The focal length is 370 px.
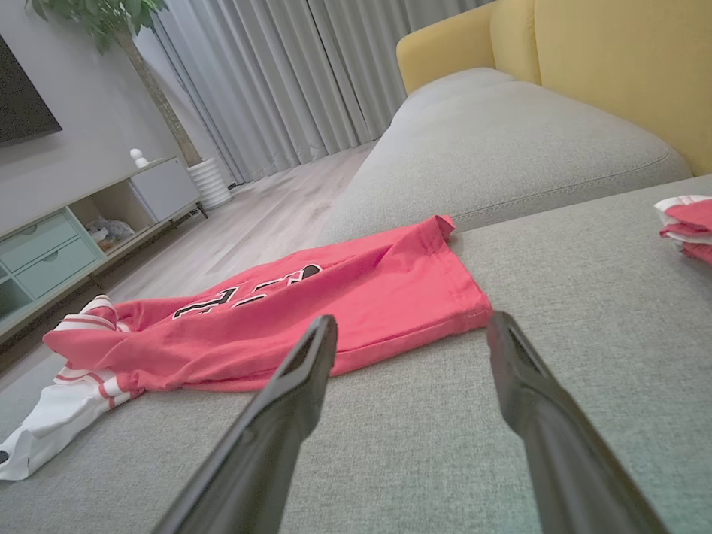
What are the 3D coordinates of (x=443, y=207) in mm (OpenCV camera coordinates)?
(123, -84, 515)

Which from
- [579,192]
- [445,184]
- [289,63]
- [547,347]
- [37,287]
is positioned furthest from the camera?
[289,63]

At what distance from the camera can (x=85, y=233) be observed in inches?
84.72

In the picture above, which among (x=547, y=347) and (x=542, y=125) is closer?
(x=547, y=347)

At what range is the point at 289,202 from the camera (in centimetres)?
254.4

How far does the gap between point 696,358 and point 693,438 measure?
40 mm

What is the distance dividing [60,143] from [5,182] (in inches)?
18.65

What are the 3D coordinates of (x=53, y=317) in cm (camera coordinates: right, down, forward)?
(-159.8, 27.4, 212.8)

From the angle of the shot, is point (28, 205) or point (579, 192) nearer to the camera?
point (579, 192)

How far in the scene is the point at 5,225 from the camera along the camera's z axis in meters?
2.13

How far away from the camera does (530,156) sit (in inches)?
20.26

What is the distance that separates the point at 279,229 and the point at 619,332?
1986 mm

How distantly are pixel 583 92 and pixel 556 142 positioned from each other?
1.535 ft

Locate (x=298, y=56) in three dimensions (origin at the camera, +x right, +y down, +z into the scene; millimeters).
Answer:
(-485, -1805, 3411)

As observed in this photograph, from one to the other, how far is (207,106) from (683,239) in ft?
13.69

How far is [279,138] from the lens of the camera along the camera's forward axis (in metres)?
3.77

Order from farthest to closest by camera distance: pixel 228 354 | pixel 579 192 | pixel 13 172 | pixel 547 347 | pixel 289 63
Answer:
pixel 289 63, pixel 13 172, pixel 579 192, pixel 228 354, pixel 547 347

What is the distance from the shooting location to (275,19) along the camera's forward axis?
3.31m

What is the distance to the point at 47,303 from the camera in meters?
1.90

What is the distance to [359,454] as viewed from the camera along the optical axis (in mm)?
163

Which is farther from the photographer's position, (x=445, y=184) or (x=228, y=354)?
(x=445, y=184)

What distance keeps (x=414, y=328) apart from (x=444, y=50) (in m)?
2.65

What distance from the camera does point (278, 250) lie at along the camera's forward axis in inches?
69.34
